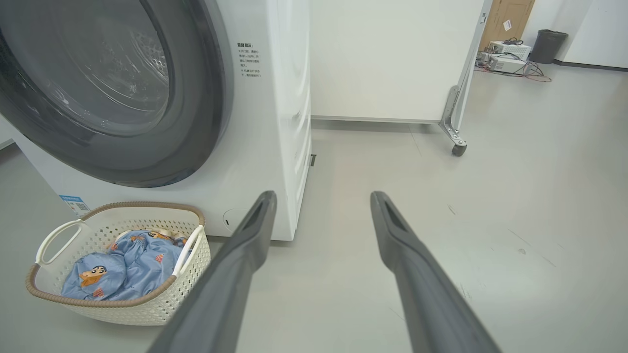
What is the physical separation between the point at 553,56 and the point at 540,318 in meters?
3.155

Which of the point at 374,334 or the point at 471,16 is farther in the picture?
the point at 471,16

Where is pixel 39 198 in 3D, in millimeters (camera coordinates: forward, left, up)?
(797, 928, -21)

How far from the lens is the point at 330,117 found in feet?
3.655

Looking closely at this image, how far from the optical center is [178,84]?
14.08 inches

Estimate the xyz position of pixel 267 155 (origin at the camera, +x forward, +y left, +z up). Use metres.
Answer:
(0.456, 0.082, 0.071)

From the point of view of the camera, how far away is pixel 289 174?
519 mm

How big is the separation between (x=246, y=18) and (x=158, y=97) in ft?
0.773

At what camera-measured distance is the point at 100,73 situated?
43.3 cm

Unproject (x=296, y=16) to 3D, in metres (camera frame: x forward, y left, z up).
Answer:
(0.476, 0.029, 0.347)

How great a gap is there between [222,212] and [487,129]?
1.292m

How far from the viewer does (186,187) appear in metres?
0.525

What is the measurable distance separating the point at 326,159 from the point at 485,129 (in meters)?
0.844

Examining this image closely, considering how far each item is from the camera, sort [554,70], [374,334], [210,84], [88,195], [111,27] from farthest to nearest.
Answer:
[554,70] → [88,195] → [374,334] → [111,27] → [210,84]

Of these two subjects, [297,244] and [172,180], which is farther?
[297,244]

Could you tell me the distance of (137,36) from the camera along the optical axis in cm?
38.3

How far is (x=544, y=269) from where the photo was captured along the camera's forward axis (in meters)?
0.582

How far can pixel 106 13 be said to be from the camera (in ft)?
1.192

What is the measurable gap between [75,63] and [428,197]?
0.924 meters

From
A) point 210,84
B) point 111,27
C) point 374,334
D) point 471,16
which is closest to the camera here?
point 210,84

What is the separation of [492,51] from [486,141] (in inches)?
76.03

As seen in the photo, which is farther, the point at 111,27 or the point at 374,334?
the point at 374,334

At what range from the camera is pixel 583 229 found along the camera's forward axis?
2.225ft
